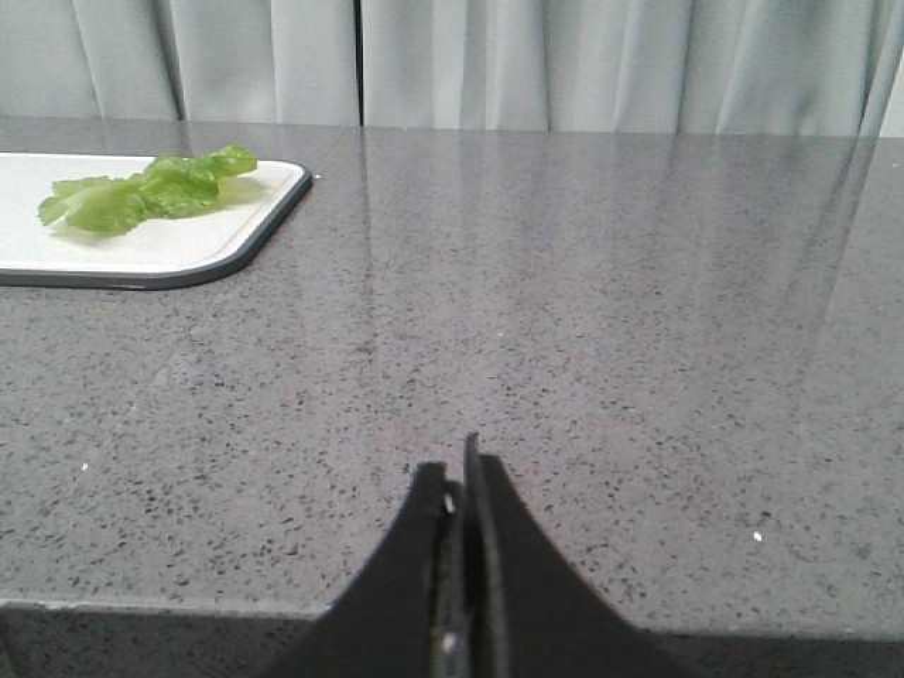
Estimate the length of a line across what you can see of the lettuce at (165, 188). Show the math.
Real size ≈ 14.1 cm
Opposite edges: (41, 219), (256, 166)
Size in pixels = √((256 − 41)² + (219 − 166)²) = 221 px
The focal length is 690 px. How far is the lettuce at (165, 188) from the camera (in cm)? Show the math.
Depth = focal length × real size / size in pixels = 690 × 14.1 / 221 = 44.0 cm
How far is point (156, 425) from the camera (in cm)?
26.4
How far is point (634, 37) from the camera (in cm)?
68.1
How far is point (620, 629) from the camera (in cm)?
6.8
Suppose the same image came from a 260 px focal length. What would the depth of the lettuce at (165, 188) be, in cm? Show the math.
Depth = focal length × real size / size in pixels = 260 × 14.1 / 221 = 16.6 cm
